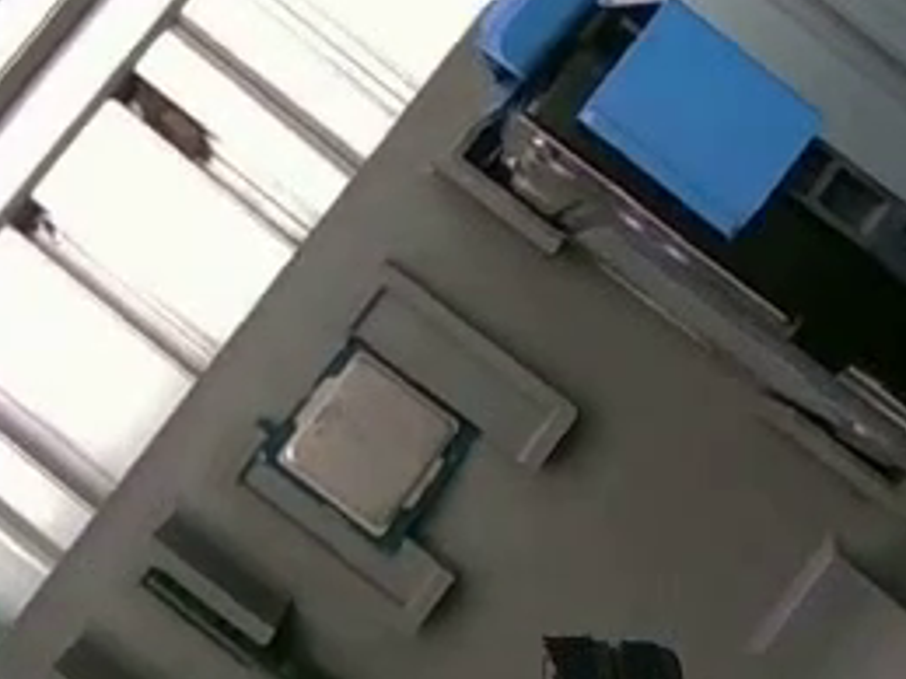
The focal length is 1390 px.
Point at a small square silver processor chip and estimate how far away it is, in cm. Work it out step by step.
Location: (369, 435)
Edge pixels: (308, 397), (425, 485)
Apparent size = sqrt((425 - 308)**2 + (485 - 397)**2) = 146 px
Physical size ~ 3.4 cm
Depth = focal length * physical size / apparent size = 1390 * 3.4 / 146 = 32.4 cm
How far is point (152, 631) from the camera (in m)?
0.325
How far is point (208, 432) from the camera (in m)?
0.327
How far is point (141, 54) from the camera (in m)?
0.340
